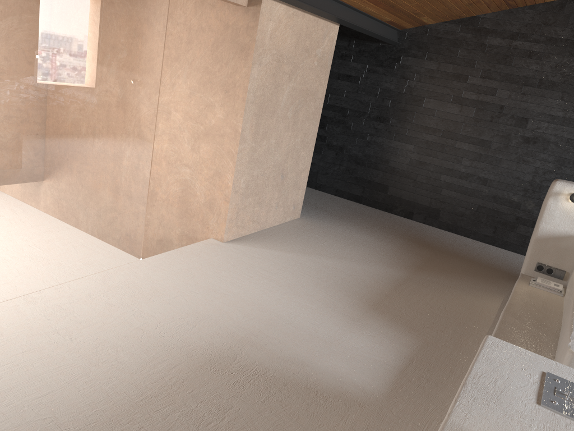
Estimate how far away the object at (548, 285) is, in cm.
434.6
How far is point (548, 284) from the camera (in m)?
4.353
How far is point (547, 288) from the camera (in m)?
4.342
